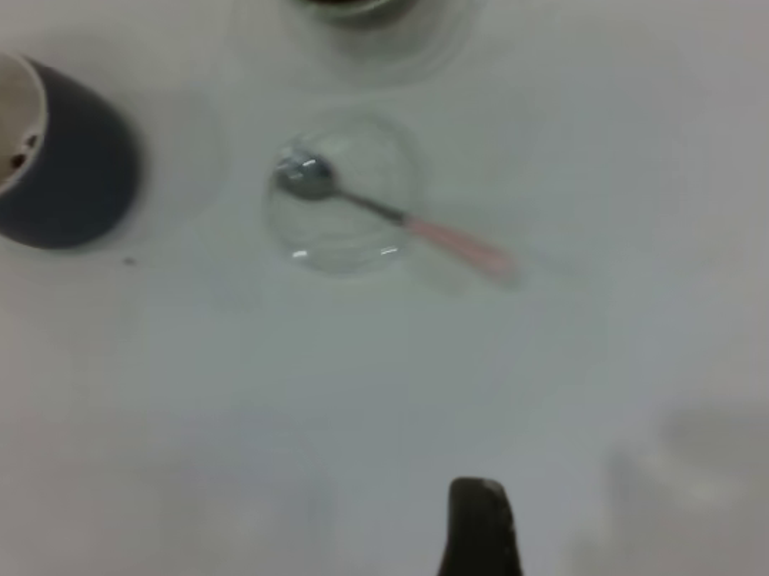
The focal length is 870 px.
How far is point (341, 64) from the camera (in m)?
0.468
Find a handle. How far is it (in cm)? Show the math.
Location: (485, 258)
Edges: (408, 219), (514, 272)
Size in the image = sqrt((514 - 408)^2 + (272 - 219)^2) = 119 px
True size: about 6.0 cm
Depth = focal length * true size / size in the image = 870 * 6.0 / 119 = 43.9 cm
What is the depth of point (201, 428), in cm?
45.7
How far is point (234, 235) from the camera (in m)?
0.468
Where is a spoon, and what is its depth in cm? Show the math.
Location: (304, 174)
Edges: (279, 164), (514, 271)
Size in the image = sqrt((514 - 279)^2 + (271 - 164)^2) = 258 px
True size: about 13.9 cm
Depth = focal length * true size / size in the image = 870 * 13.9 / 258 = 46.9 cm
